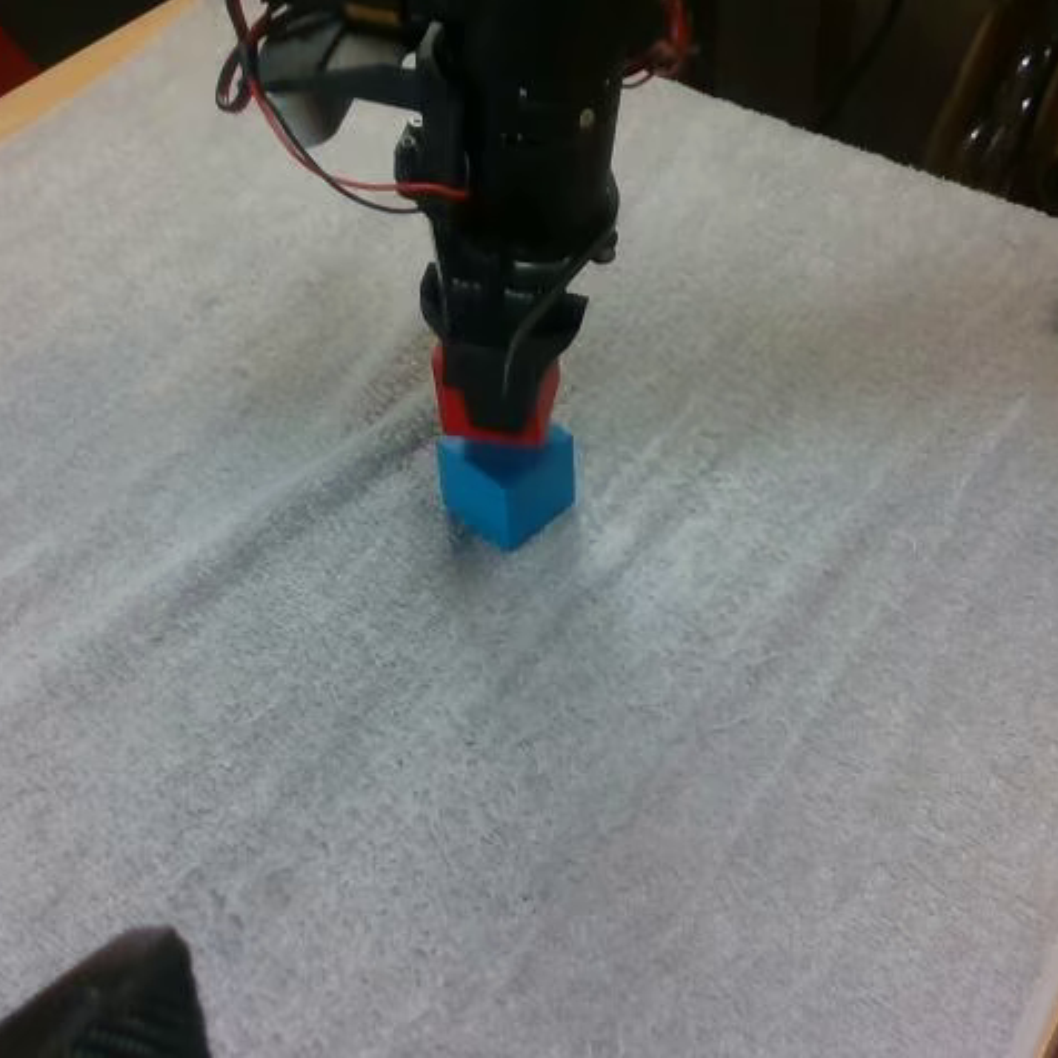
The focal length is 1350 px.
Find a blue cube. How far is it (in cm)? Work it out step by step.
Position in the image: (505, 492)
Edge pixels: (444, 498), (574, 483)
Size in the image = √((574 − 444)² + (498 − 483)²) = 131 px
Real size ≈ 5.3 cm
Depth = focal length × real size / size in the image = 1350 × 5.3 / 131 = 54.6 cm
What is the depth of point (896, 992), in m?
0.424
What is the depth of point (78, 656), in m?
0.507
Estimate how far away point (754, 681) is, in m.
0.501
